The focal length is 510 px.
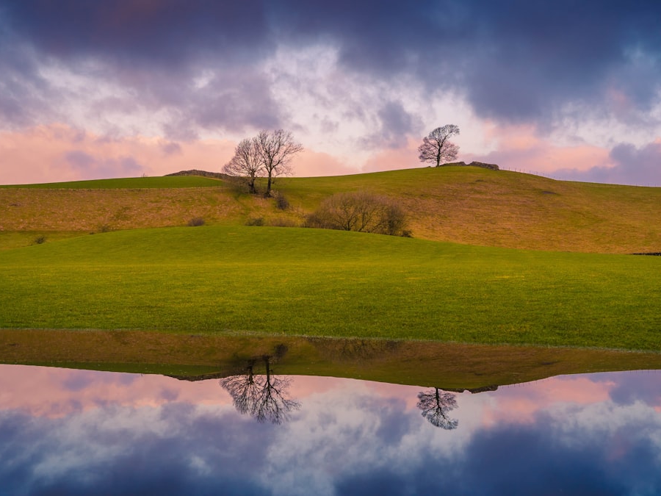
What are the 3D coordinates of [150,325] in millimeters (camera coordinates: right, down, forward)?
(-8405, 3598, 24187)

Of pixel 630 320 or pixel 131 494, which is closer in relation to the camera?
pixel 131 494

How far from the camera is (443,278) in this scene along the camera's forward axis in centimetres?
3260

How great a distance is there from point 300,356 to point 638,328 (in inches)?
569

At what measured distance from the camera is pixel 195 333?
73.5 feet

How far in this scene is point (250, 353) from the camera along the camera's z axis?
58.5ft

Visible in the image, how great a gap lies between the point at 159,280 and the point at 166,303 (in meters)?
6.30

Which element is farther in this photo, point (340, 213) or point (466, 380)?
point (340, 213)

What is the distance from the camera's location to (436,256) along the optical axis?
48419 millimetres

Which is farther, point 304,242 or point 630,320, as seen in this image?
point 304,242

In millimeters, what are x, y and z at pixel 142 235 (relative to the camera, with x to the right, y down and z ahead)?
(-21299, -1418, 58911)

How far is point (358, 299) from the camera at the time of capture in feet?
90.7

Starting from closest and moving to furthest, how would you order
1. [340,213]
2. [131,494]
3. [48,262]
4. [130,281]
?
[131,494] < [130,281] < [48,262] < [340,213]

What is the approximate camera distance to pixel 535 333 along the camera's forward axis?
20995mm

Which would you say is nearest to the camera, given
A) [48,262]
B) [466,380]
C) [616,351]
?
[466,380]

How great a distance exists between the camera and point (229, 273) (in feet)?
119

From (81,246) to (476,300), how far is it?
4468 centimetres

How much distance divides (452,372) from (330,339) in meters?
6.93

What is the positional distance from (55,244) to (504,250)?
48598 millimetres

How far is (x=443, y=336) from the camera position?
20.8 meters

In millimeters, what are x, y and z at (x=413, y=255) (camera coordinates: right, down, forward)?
(7908, 703, 49028)

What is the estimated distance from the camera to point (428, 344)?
19549 millimetres

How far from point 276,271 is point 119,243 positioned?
2687 cm
